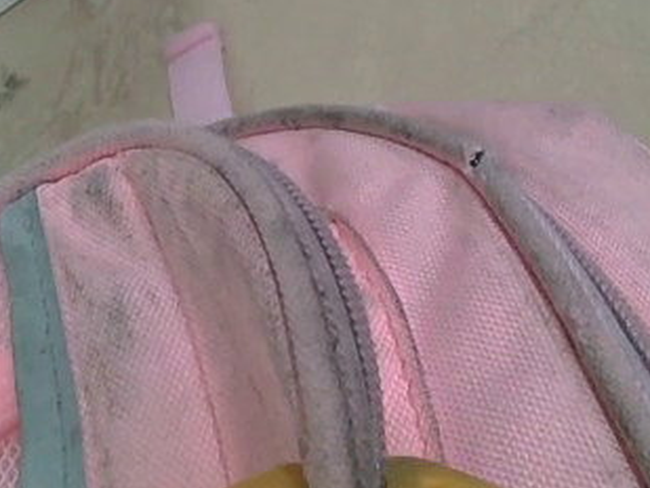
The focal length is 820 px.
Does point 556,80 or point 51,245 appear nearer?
point 51,245

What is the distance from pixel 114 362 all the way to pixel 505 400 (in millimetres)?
56

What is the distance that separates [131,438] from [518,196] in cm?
6.5

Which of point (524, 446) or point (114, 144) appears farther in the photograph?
point (114, 144)

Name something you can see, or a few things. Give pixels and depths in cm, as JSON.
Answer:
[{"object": "bag", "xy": [583, 308], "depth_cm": 10.4}]

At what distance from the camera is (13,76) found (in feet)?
1.298

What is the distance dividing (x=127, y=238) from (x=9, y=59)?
31.6cm

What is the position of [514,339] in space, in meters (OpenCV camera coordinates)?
(0.024, 0.012, 0.106)

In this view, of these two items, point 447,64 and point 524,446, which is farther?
point 447,64

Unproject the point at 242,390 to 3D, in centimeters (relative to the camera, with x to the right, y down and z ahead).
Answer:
(-1.1, 1.9, 10.8)

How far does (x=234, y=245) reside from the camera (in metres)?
0.107

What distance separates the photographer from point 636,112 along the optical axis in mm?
278

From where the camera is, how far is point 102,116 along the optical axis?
36.2cm

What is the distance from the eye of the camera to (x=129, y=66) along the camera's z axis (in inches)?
14.67

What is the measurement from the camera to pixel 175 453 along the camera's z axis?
0.114m

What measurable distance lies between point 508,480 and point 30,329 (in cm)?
7.5

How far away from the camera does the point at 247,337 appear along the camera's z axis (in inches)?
4.20

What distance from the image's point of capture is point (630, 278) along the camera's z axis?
0.112 m
